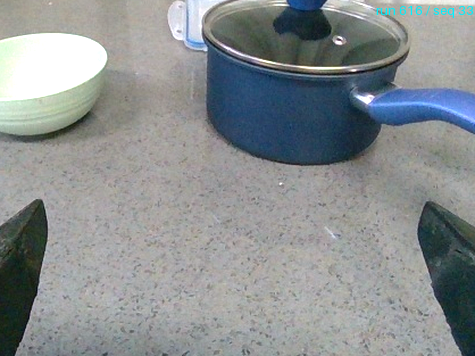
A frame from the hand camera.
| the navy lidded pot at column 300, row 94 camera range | 32 cm |
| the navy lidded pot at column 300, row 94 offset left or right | 7 cm right |
